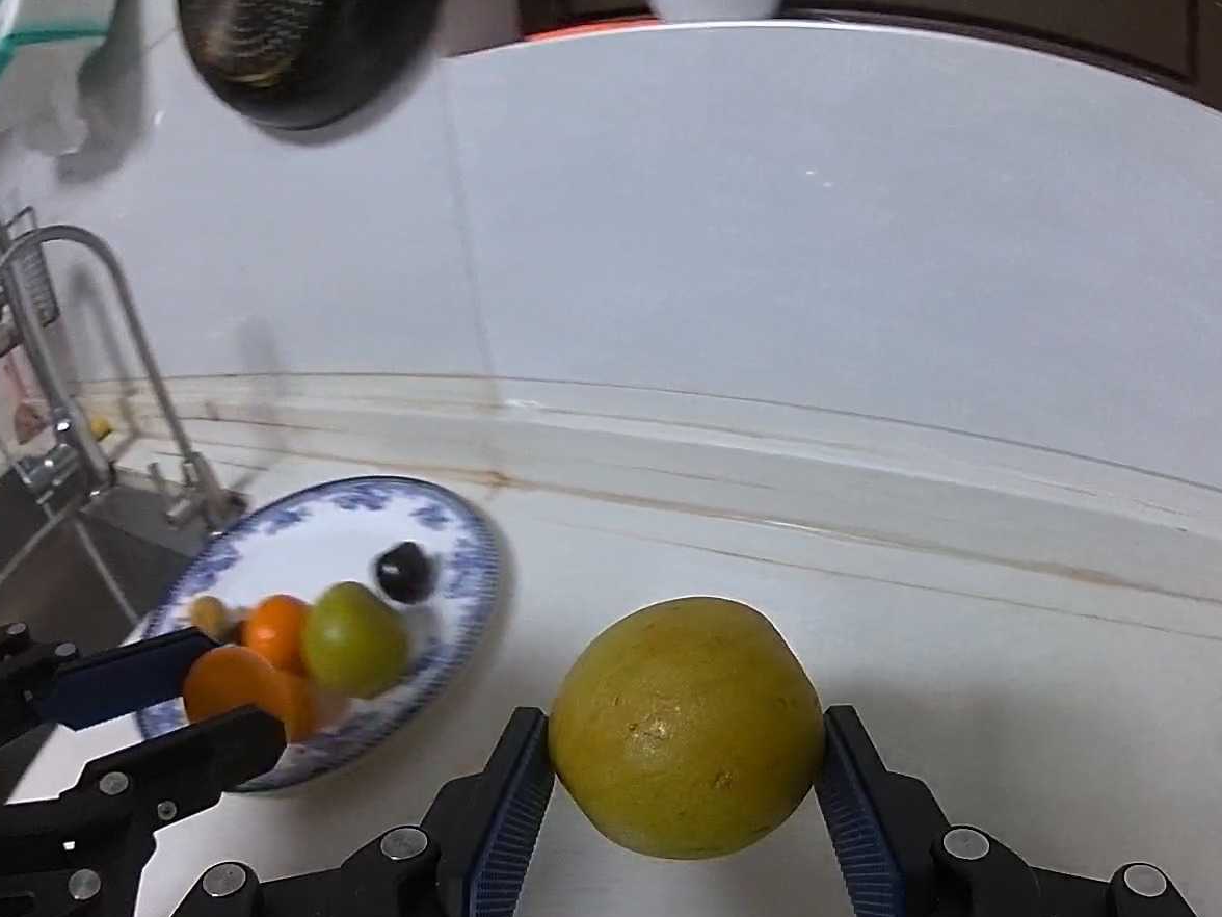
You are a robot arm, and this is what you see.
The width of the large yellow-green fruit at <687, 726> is 4.5 centimetres.
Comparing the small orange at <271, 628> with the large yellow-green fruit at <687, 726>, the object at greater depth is the small orange.
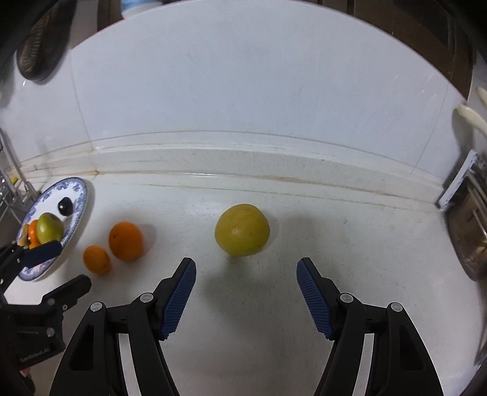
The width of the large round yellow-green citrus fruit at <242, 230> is 4.8 centimetres.
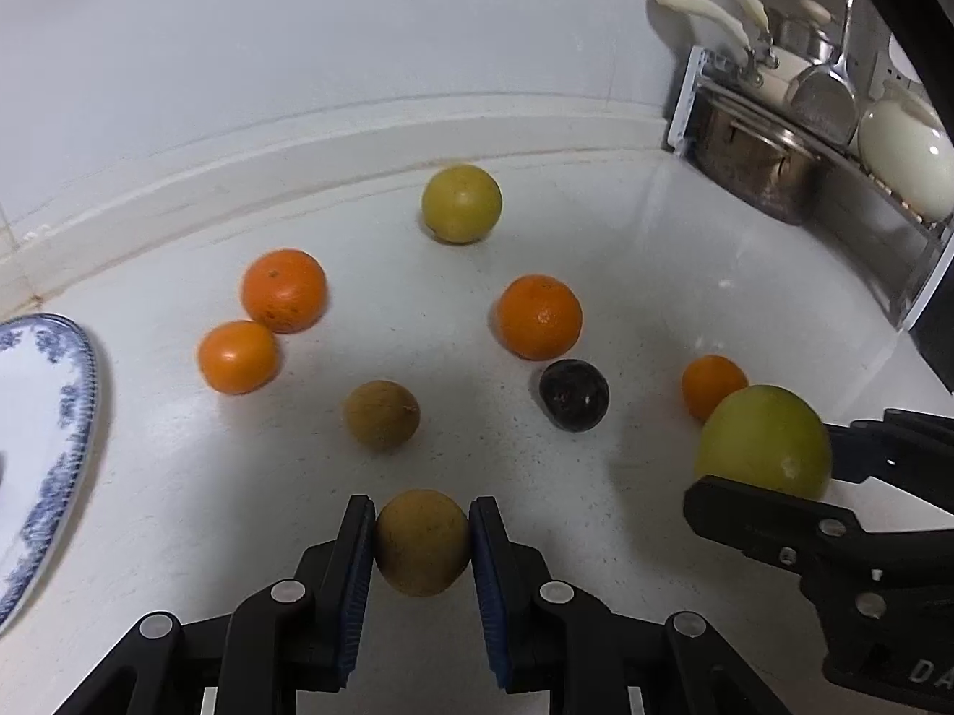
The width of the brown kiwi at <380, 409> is 2.7 centimetres.
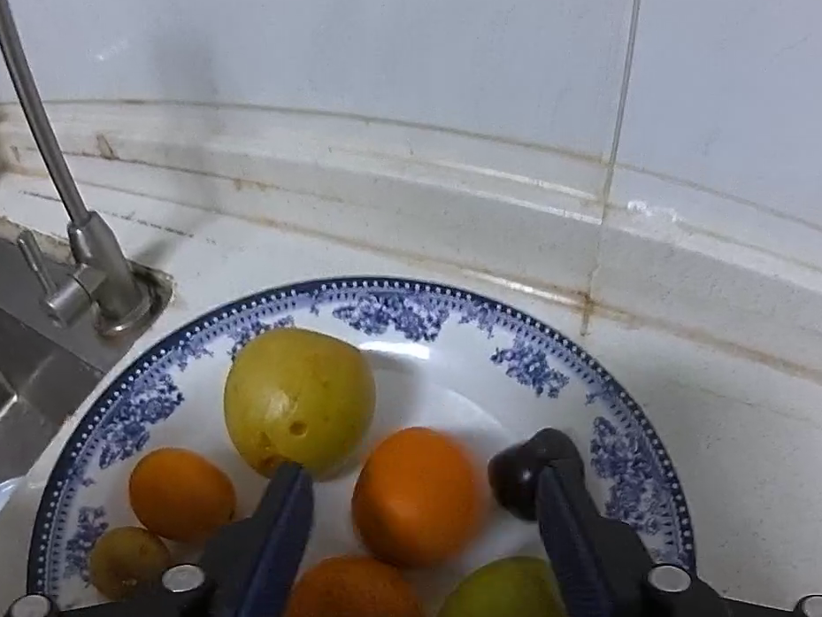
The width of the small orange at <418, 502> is 3.6 centimetres.
